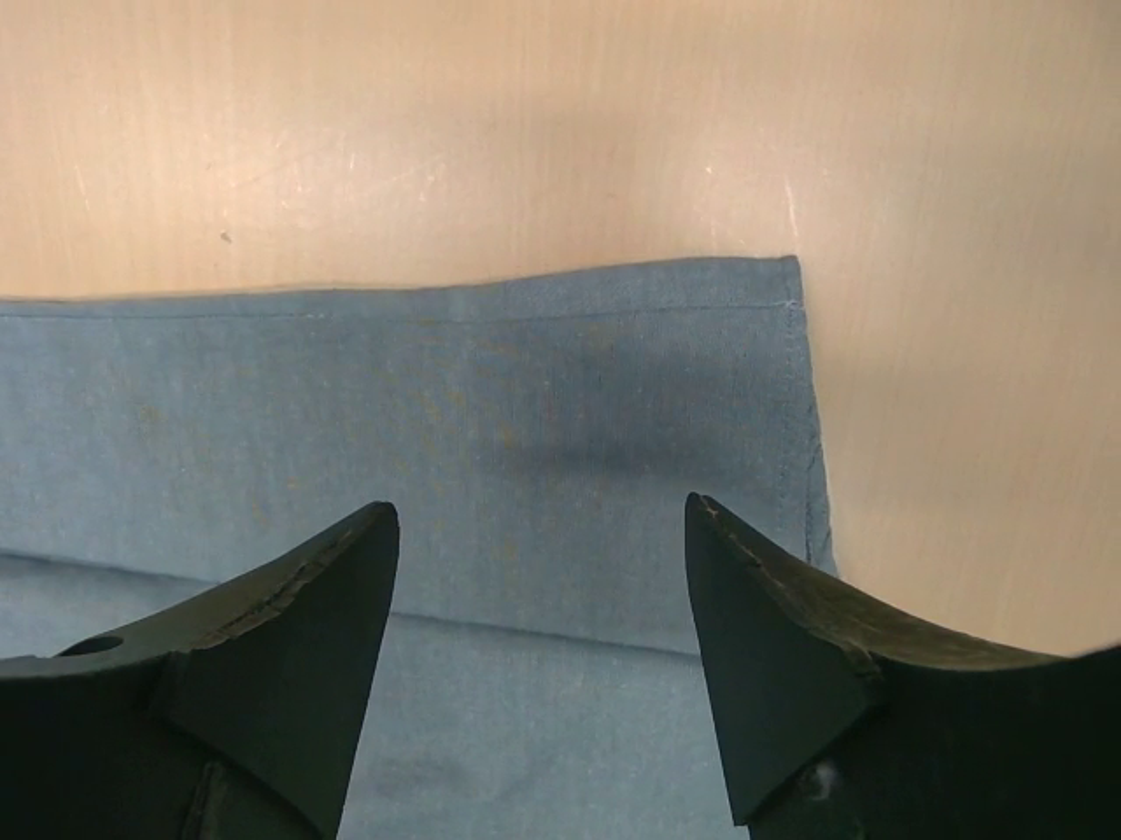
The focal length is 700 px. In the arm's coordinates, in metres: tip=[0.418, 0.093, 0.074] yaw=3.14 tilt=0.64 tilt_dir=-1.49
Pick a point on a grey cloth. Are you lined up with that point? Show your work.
Grey cloth: at (538, 419)
Spot straight below the gripper: (554, 460)
Error right in the picture: about -0.004 m
Error up in the picture: about 0.011 m
Picture right, in the arm's axes = (cos(yaw), sin(yaw)) = (cos(3.14), sin(3.14)) = (-1.000, 0.002)
Picture up, in the arm's axes = (-sin(yaw), cos(yaw)) = (-0.002, -1.000)
Move = error right * picture right + error up * picture up = -0.004 * (-1.000, 0.002) + 0.011 * (-0.002, -1.000) = (0.004, -0.011) m
New position = tip + move = (0.418, 0.093) + (0.004, -0.011) = (0.422, 0.082) m
Length of the move = sqrt(0.004^2 + (-0.011)^2) = 0.012 m
Lined up (within 0.02 m)? 0.012 < 0.02, so yes
